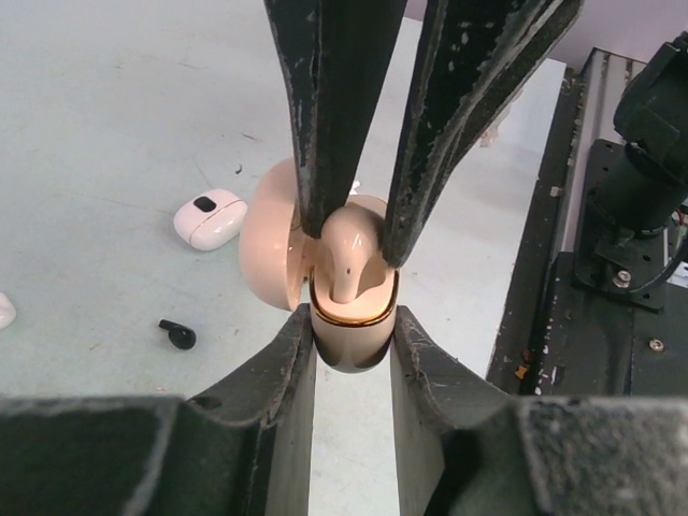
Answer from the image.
Prompt: For this image, is the camera closer to the spot at (367, 203) or not, when compared with the spot at (110, 28)?
Response: Yes

Prompt: Kindly provide the distance between the spot at (159, 89) and the spot at (404, 51).
Response: 287 mm

Prompt: I need to know which is nearer the camera, the spot at (602, 359) or the spot at (159, 89).
Response: The spot at (602, 359)

Prompt: Between the spot at (110, 28) and the spot at (248, 26), how far is it?
Response: 158 mm

Prompt: Could you check if the spot at (248, 26) is closer to the camera than 1100 mm?
Response: Yes

